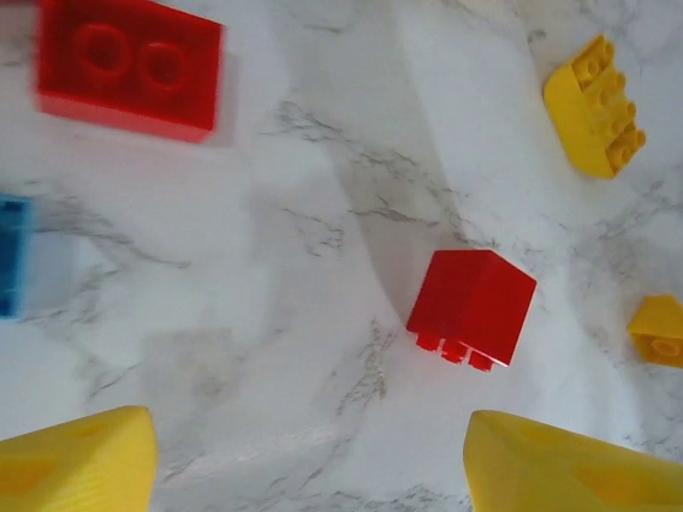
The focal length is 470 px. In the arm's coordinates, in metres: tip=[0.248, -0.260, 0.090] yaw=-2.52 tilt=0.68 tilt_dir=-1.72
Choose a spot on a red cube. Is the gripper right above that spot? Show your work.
Red cube: pixel (470, 308)
Going straight down, the gripper lands at: (201, 360)
Error right in the picture ≈ 0.094 m
Error up in the picture ≈ 0.018 m
Picture right, in the arm's axes = (cos(yaw), sin(yaw)) = (cos(-2.52), sin(-2.52)) = (-0.813, -0.582)
Picture up, in the arm's axes = (-sin(yaw), cos(yaw)) = (0.582, -0.813)
Move = error right × picture right + error up × picture up = 0.094 × (-0.813, -0.582) + 0.018 × (0.582, -0.813) = (-0.066, -0.069) m
Target = tip + move = (0.248, -0.260) + (-0.066, -0.069) = (0.182, -0.329) m
Distance to move = √((-0.066)² + (-0.069)²) = 0.095 m
Lined up (within 0.02 m)? 0.095 ≥ 0.02, so no
